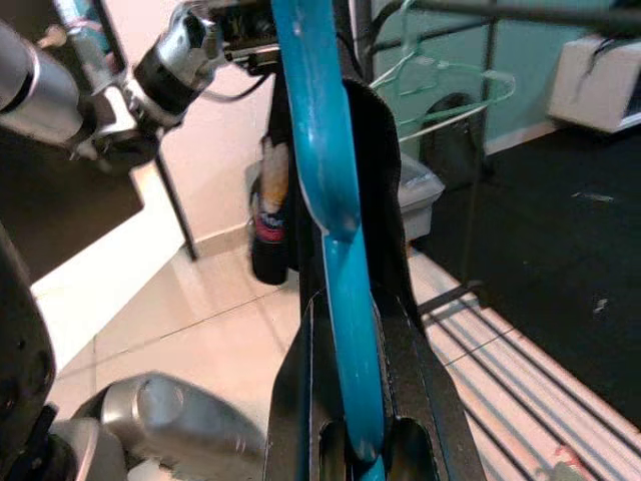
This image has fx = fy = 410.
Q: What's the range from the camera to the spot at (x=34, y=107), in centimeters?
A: Roughly 31.9 centimeters.
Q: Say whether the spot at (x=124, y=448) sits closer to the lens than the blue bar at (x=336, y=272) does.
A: No.
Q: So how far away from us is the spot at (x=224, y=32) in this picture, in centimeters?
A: Roughly 31.0 centimeters.
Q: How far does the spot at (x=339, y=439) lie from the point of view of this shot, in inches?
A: Roughly 2.6 inches.
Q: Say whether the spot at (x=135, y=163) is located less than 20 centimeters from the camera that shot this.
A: No.
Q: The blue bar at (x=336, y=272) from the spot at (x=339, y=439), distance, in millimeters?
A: Roughly 28 millimeters.
